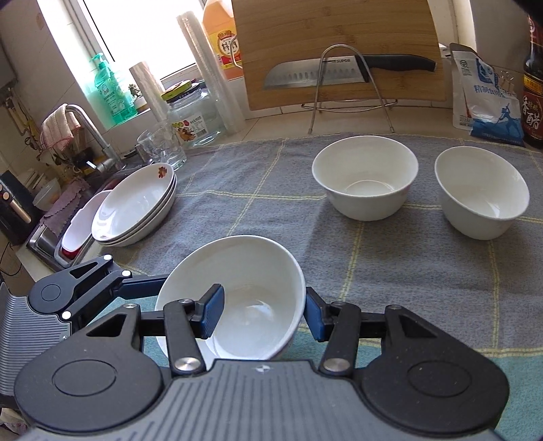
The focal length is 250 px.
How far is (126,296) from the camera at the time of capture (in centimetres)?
17.2

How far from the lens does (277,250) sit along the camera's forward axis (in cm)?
15.3

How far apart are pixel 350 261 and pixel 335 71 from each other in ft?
0.980

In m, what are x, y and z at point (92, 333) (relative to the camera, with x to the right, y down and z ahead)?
(-0.055, 0.033, 0.064)

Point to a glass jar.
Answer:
(193, 118)

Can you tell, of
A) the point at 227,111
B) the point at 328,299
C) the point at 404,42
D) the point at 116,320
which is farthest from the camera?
the point at 227,111

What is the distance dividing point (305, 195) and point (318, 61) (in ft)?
0.750

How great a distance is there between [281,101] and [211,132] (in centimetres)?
18.7

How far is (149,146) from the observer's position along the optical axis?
1.423 ft

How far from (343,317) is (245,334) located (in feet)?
0.283

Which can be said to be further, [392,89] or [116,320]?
[392,89]

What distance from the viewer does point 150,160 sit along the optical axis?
58.4cm

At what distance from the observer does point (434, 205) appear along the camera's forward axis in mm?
227

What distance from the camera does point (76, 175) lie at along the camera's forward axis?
2.802 feet

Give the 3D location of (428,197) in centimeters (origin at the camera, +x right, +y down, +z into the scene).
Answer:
(18.6, -4.0, 23.8)

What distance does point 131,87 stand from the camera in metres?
0.608

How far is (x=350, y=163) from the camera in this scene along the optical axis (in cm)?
27.1

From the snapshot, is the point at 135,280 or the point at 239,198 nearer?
the point at 135,280
